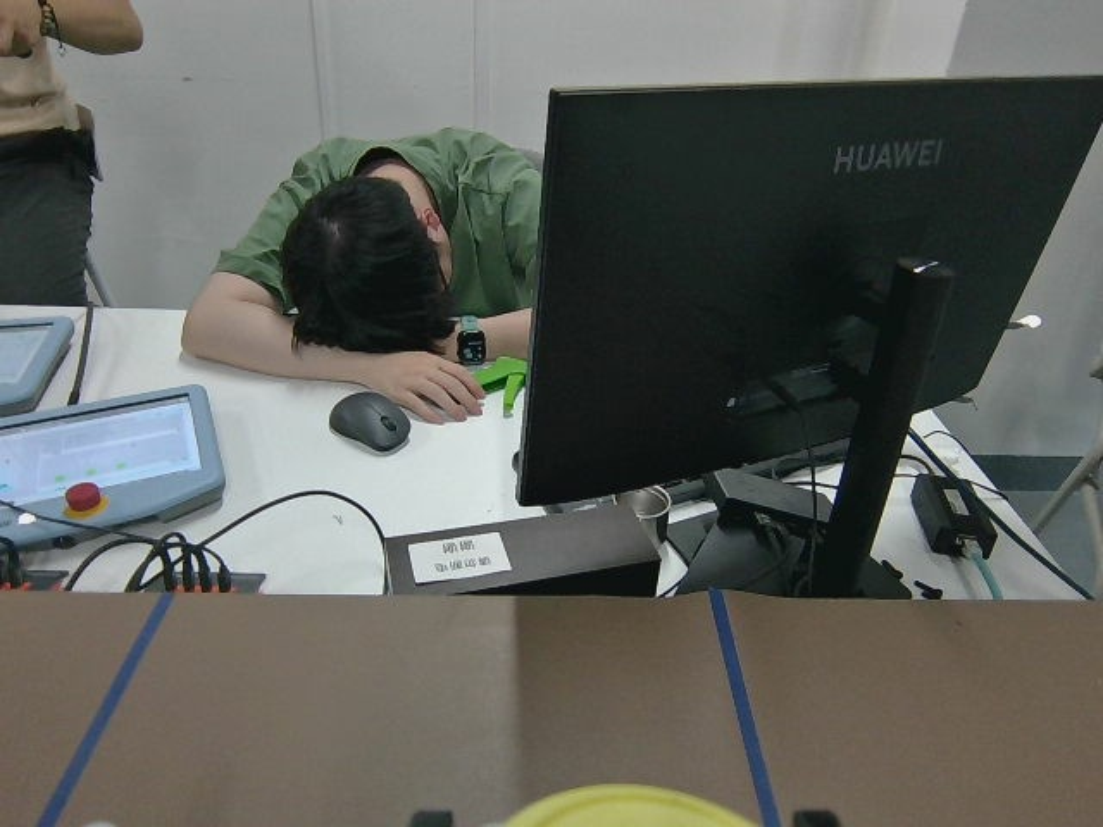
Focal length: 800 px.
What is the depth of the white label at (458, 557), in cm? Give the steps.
True span ≈ 7.9 cm
Endpoints: (412, 563), (506, 552)
Span in pixels = √((506 − 412)² + (563 − 552)²) = 95 px
Distance = focal length × true span ÷ span in pixels = 800 × 7.9 ÷ 95 = 66.5 cm
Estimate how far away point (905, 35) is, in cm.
172.2
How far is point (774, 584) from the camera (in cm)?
70.7
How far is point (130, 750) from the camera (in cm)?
46.6
